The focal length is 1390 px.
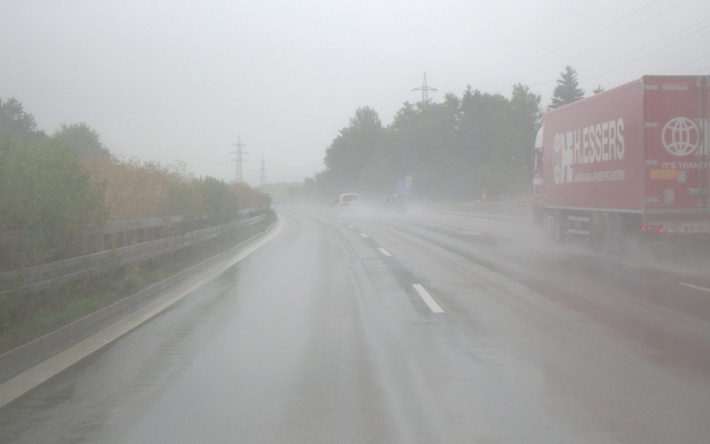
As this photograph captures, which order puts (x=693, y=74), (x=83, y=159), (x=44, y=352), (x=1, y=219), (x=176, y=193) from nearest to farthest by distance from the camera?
(x=44, y=352) → (x=1, y=219) → (x=83, y=159) → (x=693, y=74) → (x=176, y=193)

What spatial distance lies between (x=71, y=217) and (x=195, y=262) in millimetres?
11872

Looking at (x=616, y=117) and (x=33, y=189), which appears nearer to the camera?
(x=33, y=189)

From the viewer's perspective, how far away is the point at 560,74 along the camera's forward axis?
28862mm

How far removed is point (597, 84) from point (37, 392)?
1958 centimetres

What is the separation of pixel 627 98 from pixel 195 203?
11.8m

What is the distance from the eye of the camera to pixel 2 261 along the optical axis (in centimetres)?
1443

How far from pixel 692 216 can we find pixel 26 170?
17.0 meters

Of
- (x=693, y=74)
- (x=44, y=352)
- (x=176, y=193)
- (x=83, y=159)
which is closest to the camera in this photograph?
(x=44, y=352)

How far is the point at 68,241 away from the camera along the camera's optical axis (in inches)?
664

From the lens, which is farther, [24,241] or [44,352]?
[24,241]

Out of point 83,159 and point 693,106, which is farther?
point 693,106

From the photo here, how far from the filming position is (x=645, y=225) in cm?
2866

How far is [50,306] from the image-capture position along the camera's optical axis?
1579 cm

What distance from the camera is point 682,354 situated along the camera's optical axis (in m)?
28.5

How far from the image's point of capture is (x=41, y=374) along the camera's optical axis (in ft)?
39.5

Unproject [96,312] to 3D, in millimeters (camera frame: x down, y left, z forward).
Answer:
(1082, 3133, 16851)

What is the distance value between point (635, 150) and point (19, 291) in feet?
57.2

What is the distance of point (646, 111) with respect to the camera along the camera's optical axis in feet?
93.8

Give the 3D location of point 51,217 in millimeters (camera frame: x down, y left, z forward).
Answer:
(-49, 3755, 17201)

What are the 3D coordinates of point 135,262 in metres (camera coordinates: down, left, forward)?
(0.65, 3.48, 22.06)

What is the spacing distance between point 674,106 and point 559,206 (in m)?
3.09

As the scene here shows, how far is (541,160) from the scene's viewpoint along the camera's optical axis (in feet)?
94.7
